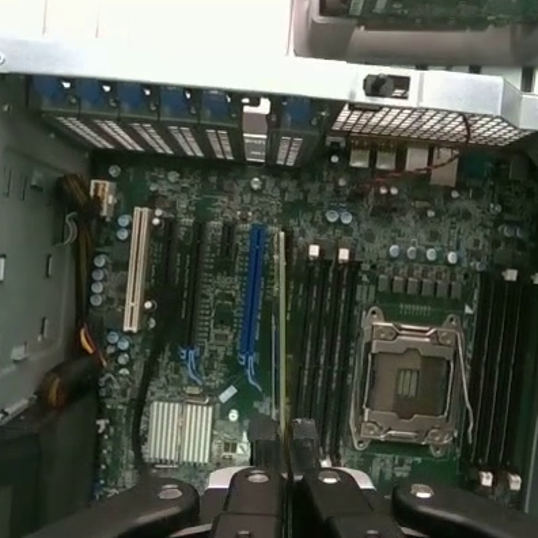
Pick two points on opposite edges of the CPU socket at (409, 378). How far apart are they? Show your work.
Physical size ≈ 8.3 cm
Edges: (402, 442), (415, 326)
Size in pixels = √((415 − 402)² + (442 − 326)²) = 117 px
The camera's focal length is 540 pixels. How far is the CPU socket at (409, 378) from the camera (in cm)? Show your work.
Depth = focal length × physical size ÷ size in pixels = 540 × 8.3 ÷ 117 = 38.3 cm
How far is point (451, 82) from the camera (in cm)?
22.7
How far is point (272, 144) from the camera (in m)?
0.308
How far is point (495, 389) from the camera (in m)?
0.380
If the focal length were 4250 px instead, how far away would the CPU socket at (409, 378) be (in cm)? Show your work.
Depth = focal length × physical size ÷ size in pixels = 4250 × 8.3 ÷ 117 = 301.5 cm
